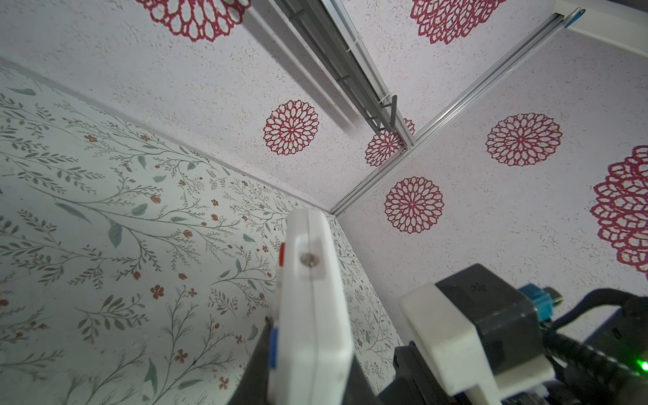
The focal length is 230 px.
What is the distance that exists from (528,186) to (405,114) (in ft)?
1.349

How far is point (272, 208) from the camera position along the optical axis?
0.634 metres

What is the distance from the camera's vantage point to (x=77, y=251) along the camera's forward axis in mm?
257

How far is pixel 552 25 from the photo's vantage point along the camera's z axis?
0.711m

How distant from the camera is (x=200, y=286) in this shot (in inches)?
13.41

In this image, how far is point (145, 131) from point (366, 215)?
0.795 m

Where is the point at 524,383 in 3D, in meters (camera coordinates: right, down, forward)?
(0.094, 0.073, 0.096)

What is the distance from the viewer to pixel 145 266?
301 mm

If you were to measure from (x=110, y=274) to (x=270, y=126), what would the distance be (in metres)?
0.466

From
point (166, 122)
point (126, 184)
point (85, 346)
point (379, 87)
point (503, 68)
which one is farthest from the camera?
point (503, 68)

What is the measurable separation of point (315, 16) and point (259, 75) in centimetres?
19.4

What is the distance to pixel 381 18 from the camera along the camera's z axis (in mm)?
523

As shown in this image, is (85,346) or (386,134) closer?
(85,346)

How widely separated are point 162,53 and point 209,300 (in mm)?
426

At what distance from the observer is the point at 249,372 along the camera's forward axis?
0.205 ft

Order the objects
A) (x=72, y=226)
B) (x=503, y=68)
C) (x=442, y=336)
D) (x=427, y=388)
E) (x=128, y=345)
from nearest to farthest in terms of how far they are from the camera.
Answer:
(x=442, y=336) → (x=427, y=388) → (x=128, y=345) → (x=72, y=226) → (x=503, y=68)

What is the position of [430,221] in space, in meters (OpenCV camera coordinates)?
(0.448, 0.069, 0.807)

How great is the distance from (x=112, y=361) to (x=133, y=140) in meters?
0.344

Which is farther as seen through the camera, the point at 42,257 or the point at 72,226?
the point at 72,226

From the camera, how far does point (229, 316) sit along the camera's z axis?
1.128ft

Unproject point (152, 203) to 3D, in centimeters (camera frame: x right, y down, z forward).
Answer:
(-24.5, 0.4, 36.8)

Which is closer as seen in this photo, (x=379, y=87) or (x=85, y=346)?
(x=85, y=346)

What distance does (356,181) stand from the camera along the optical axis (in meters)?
0.963
